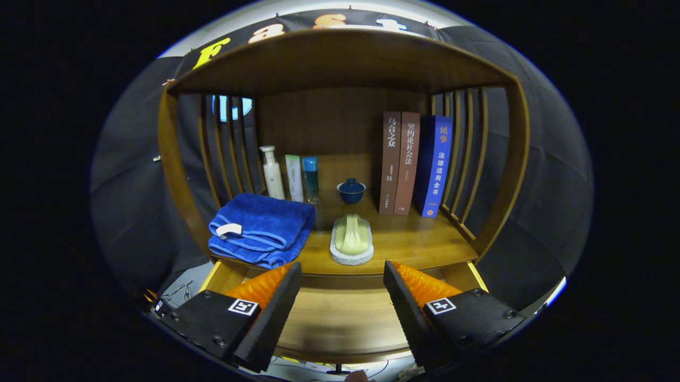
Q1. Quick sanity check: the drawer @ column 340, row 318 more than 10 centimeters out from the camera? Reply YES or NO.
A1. YES

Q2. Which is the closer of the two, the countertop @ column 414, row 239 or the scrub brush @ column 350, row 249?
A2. scrub brush

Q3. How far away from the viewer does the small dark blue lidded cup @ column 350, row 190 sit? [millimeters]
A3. 435

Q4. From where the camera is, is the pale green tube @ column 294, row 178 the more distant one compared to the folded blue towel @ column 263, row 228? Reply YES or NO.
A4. YES

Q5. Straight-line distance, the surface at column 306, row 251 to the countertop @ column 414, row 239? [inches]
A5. 8

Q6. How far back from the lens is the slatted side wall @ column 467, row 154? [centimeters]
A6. 29

